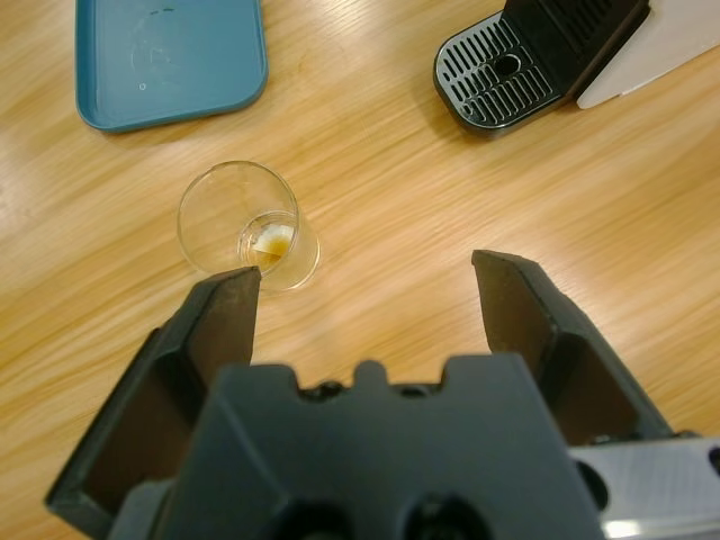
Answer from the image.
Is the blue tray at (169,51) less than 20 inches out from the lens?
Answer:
Yep.
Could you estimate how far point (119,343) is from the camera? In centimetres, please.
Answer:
It's roughly 27.3 centimetres from the lens.
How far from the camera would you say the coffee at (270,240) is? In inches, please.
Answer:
Roughly 10.8 inches from the viewpoint.
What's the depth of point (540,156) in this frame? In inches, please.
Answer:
About 10.6 inches.
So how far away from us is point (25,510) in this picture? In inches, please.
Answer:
Maybe 10.4 inches.
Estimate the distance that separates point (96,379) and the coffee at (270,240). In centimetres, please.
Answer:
The distance is about 18.3 centimetres.
